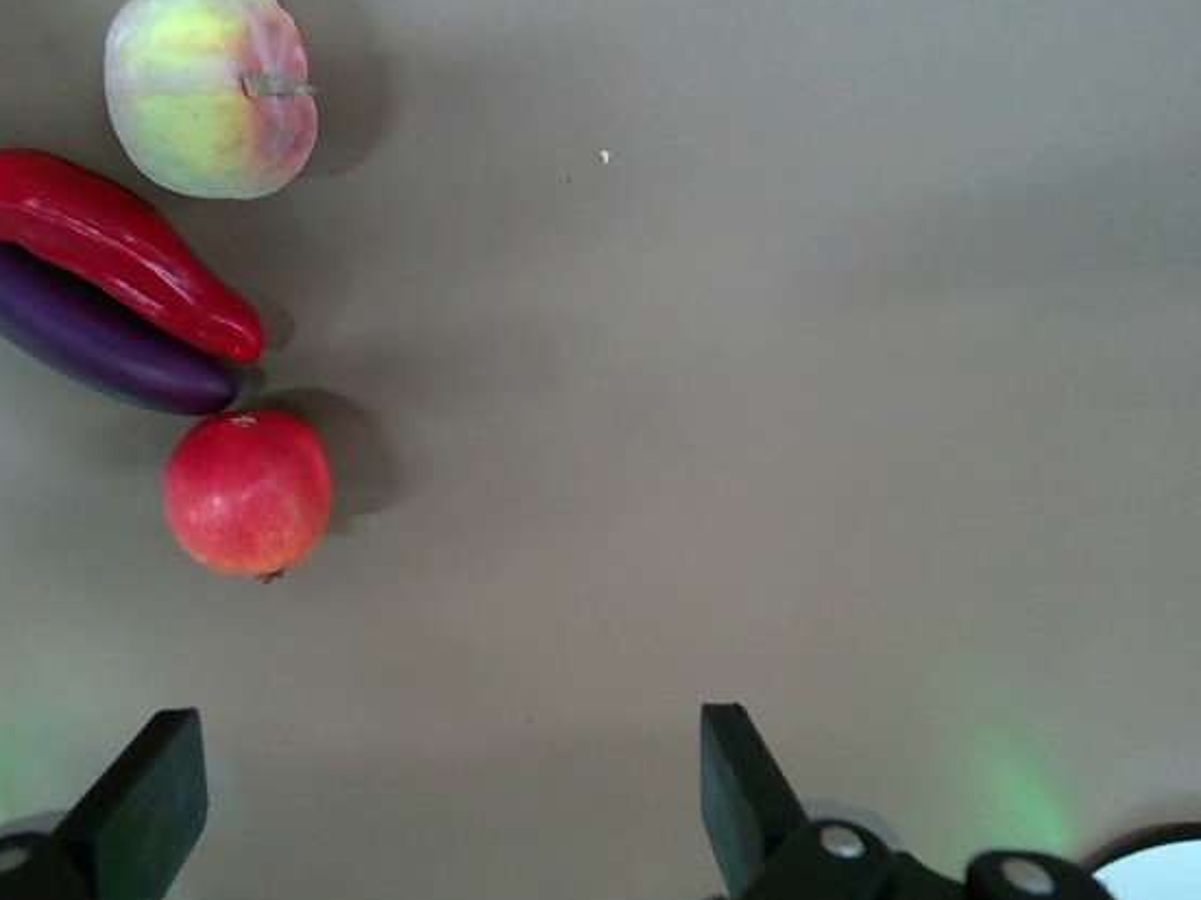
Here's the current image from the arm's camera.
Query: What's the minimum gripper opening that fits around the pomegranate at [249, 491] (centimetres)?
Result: About 7.7 centimetres
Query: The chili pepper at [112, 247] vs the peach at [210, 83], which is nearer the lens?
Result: The peach
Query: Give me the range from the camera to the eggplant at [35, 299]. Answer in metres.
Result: About 0.348 metres
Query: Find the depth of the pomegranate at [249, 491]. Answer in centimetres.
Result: About 38.0 centimetres
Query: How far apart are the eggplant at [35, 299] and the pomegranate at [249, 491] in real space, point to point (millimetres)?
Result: About 119 millimetres
